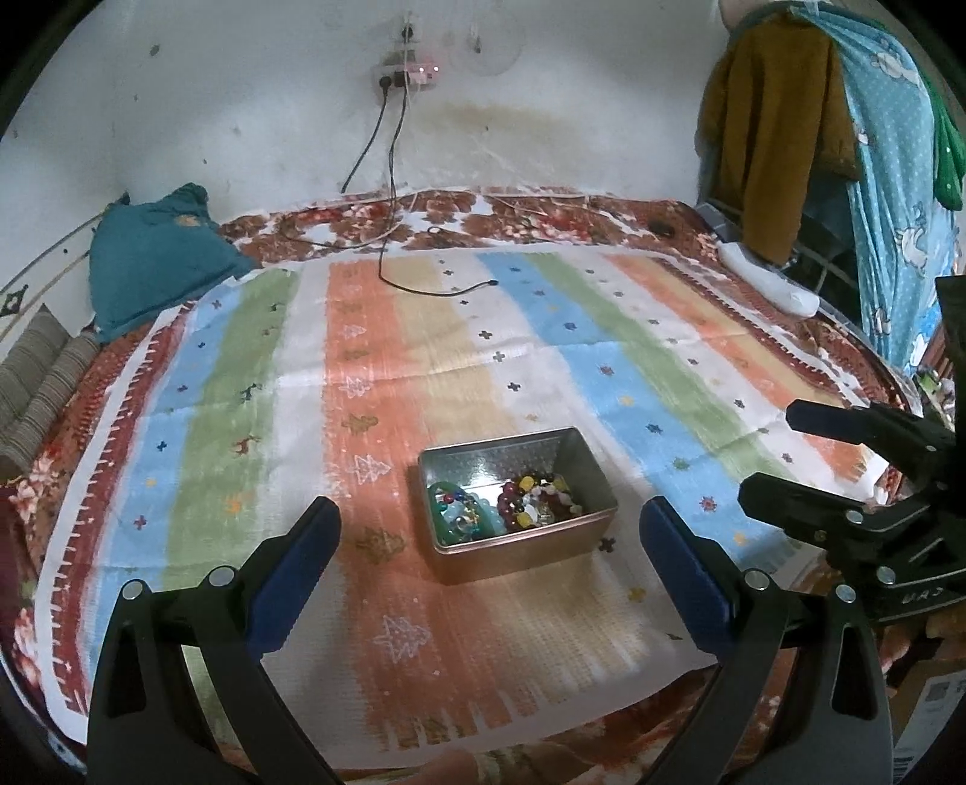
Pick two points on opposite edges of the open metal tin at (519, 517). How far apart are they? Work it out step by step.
True span ≈ 11.0 cm
Endpoints: (507, 437), (527, 569)
Span in the image = sqrt((527 - 507)^2 + (569 - 437)^2) = 134 px
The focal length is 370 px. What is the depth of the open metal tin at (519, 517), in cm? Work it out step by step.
Distance = focal length * true span / span in the image = 370 * 11.0 / 134 = 30.4 cm
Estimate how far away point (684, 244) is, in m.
1.016
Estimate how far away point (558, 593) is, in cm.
26.1
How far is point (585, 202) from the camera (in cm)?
106.8
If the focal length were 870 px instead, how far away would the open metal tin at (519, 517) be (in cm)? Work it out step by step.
Distance = focal length * true span / span in the image = 870 * 11.0 / 134 = 71.4 cm
